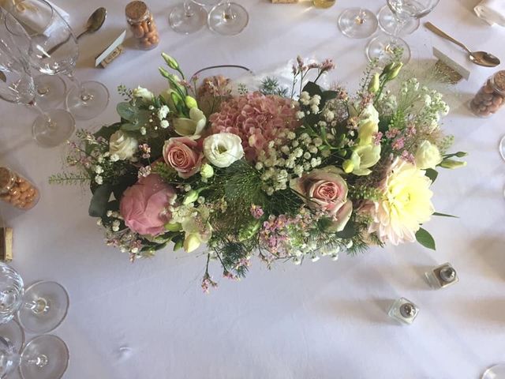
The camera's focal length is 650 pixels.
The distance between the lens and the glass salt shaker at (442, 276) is 102 centimeters.
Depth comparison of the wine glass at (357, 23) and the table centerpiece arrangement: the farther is the wine glass.
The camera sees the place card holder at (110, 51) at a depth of 114 centimeters.
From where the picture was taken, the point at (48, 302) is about 105 centimeters away.
